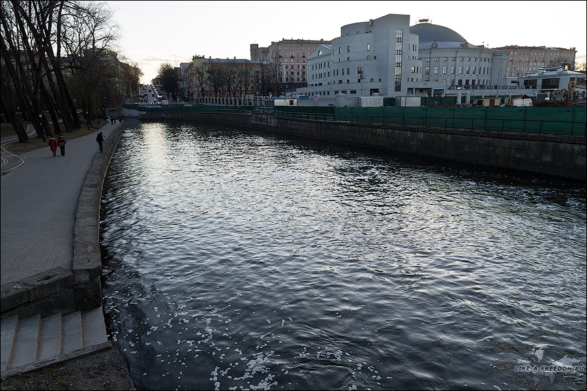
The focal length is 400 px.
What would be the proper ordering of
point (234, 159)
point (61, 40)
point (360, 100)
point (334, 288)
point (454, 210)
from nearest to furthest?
point (334, 288)
point (454, 210)
point (234, 159)
point (61, 40)
point (360, 100)

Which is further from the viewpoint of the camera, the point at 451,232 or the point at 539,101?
the point at 539,101

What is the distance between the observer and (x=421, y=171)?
2627 centimetres

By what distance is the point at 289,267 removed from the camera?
1135cm

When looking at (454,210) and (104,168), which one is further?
(104,168)

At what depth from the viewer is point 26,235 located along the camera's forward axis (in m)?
11.1

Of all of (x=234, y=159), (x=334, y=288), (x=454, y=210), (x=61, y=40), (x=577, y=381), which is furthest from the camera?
(x=61, y=40)

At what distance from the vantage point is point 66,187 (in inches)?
701

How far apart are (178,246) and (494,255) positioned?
9929 mm

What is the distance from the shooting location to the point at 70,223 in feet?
40.4

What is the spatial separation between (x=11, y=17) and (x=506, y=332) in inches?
1838

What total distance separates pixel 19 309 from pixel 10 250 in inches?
128

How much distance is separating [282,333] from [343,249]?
503 cm

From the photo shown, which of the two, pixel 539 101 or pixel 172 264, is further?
pixel 539 101

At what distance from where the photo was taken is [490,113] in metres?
27.4

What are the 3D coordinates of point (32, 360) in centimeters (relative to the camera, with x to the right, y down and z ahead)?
(-417, 264, 636)

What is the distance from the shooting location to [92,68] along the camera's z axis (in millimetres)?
43750

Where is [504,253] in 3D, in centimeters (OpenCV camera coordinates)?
(650, 179, 1221)

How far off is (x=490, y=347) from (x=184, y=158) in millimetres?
29782

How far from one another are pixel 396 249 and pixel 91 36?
47382 millimetres

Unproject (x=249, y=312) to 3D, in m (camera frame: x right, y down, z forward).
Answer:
(-1.00, 2.65, 9.02)

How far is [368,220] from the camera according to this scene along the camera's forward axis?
15695 millimetres

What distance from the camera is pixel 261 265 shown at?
37.8 feet
